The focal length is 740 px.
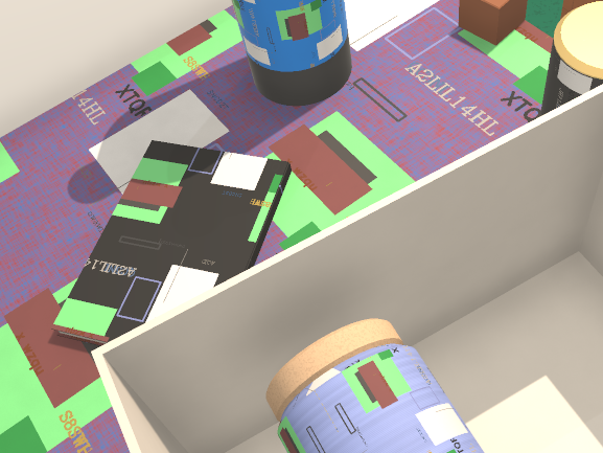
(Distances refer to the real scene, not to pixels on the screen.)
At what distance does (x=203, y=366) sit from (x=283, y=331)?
0.149ft

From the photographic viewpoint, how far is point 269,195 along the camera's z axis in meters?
0.57

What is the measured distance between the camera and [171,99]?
65.8 cm

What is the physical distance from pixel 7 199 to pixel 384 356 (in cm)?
40.8

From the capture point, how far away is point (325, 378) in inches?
12.99

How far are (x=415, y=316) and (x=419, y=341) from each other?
0.127ft

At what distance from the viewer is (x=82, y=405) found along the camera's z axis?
505mm

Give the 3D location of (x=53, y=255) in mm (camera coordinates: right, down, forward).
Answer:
(-191, 23, 580)

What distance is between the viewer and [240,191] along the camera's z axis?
574 mm

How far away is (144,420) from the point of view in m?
0.35

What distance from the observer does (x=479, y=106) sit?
1.976 feet

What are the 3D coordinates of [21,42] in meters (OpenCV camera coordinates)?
(-0.229, -0.150, 0.617)

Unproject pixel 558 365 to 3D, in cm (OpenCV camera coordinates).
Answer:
(16.4, 8.9, 46.7)

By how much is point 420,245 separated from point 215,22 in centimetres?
40.0

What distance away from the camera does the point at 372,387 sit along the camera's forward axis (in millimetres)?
323

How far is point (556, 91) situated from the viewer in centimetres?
49.9
